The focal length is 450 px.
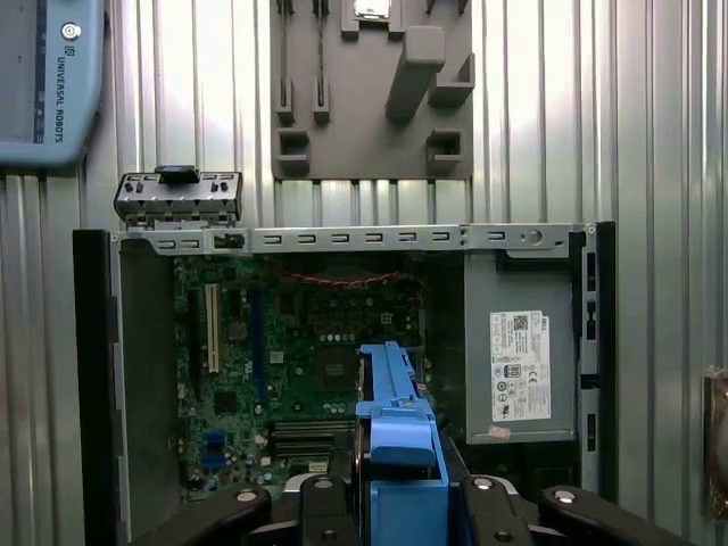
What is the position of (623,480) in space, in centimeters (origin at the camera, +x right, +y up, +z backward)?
(28.3, -22.0, -48.5)

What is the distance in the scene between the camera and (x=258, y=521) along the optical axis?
9.8cm

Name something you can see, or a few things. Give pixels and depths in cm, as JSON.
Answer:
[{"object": "power supply", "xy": [519, 364], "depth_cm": 31.7}, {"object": "disk", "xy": [394, 425], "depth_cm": 12.2}, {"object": "board", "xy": [283, 364], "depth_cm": 44.9}]

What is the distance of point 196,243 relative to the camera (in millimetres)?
289

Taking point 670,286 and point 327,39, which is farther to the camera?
point 670,286

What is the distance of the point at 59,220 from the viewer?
451 millimetres

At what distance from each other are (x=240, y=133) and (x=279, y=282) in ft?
0.520

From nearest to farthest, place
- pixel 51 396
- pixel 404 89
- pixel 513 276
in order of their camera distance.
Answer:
pixel 513 276 < pixel 404 89 < pixel 51 396

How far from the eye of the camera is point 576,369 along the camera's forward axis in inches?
12.40

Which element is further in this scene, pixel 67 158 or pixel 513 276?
pixel 67 158

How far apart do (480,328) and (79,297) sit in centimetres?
26.7

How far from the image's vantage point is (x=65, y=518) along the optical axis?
462 millimetres

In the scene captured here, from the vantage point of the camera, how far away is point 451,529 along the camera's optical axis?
0.378 ft

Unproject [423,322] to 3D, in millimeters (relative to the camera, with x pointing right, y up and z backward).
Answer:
(60, -44, -455)

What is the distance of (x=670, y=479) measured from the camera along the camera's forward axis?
1.598 ft

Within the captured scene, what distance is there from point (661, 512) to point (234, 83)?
647 millimetres

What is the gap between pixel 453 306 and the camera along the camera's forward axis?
347 mm

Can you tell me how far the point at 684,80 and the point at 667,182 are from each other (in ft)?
0.367
